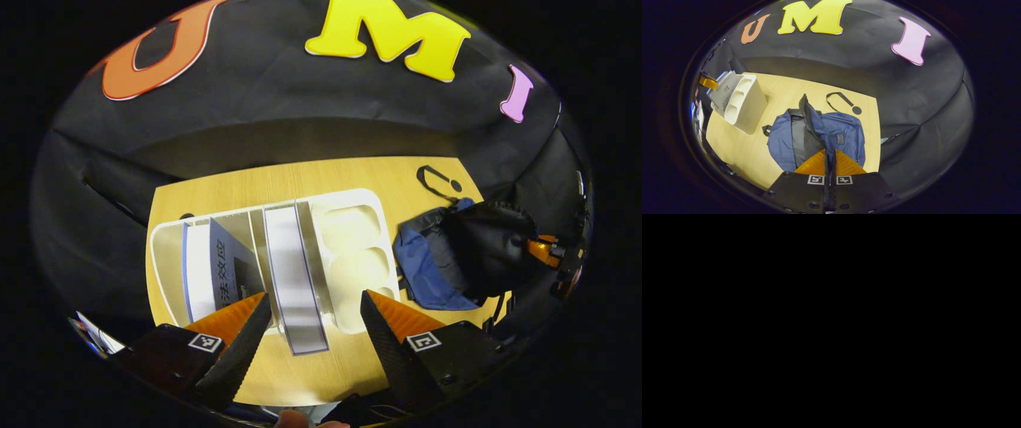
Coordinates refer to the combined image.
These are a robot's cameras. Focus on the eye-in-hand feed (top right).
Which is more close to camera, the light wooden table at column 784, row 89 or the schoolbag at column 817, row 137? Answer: the schoolbag
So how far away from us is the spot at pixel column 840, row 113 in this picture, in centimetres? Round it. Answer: 43 centimetres
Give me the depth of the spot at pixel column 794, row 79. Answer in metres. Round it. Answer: 0.60 metres
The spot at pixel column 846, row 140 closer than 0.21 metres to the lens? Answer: no
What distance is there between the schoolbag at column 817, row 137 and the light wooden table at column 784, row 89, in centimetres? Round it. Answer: 52 centimetres
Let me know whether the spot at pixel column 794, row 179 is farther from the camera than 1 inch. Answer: yes
